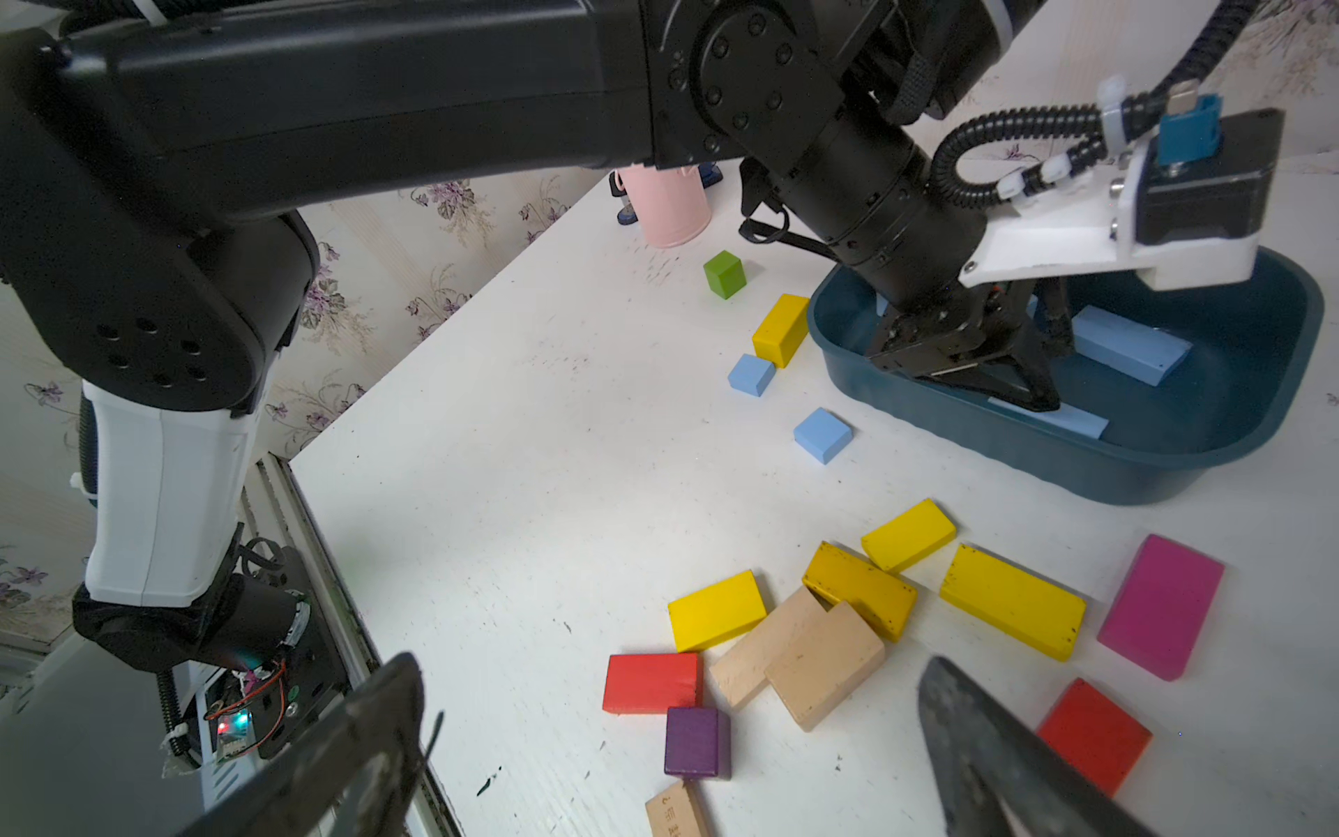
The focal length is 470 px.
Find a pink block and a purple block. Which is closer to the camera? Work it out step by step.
Pink block: pixel (1155, 620), depth ≈ 22.9 cm
Purple block: pixel (694, 725), depth ≈ 25.5 cm
Compare the depths: 22.9 < 25.5
Answer: pink block
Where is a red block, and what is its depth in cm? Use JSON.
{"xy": [1099, 739], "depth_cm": 21.2}
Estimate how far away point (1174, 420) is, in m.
0.287
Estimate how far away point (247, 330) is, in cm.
19.7
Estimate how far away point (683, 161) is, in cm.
19.7
